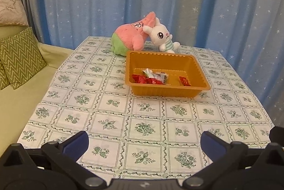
check: width of the orange tray at column 166, row 90 < 190 millimeters? Return a boolean. -> False
What's the range from the camera to the pink plush star at column 132, row 36? No need to be exact. Tell me briefly. -> 692 millimeters from the camera.
